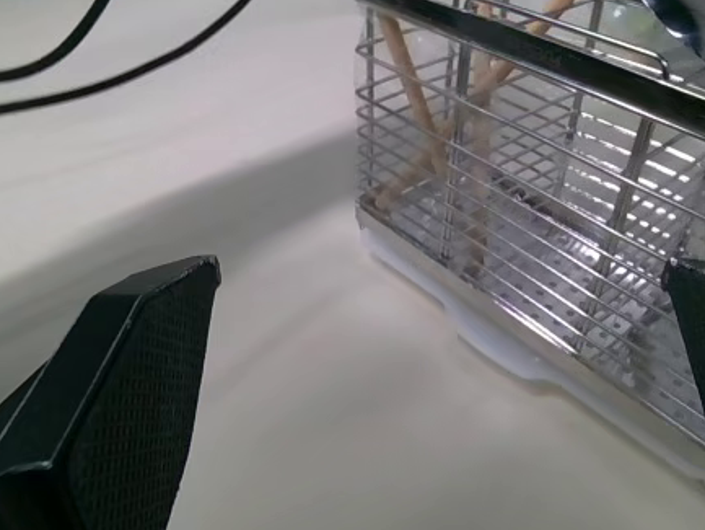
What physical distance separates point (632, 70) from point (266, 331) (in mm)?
191

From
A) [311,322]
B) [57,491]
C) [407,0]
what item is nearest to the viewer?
[57,491]

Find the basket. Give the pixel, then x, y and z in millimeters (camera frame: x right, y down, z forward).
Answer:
(614, 261), at (87, -1, 213)

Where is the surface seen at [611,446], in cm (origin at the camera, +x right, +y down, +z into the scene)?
(10.1, 7.0, 25.2)

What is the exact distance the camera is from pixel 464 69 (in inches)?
8.74

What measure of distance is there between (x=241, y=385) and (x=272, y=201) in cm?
13.9

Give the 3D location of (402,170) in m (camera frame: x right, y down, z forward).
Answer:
(0.023, -0.042, 0.285)

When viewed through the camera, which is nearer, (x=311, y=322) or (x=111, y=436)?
(x=111, y=436)

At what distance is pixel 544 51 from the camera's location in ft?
0.610

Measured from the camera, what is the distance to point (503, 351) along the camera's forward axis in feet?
0.911

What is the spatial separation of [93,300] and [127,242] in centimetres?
28.6

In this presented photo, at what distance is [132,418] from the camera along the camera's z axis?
0.069m

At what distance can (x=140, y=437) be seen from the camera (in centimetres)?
7.0

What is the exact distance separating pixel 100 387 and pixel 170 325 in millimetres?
19

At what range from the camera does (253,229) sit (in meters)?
0.358

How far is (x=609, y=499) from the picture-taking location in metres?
0.235

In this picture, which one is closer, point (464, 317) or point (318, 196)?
point (464, 317)

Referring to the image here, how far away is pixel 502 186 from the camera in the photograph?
0.243 meters
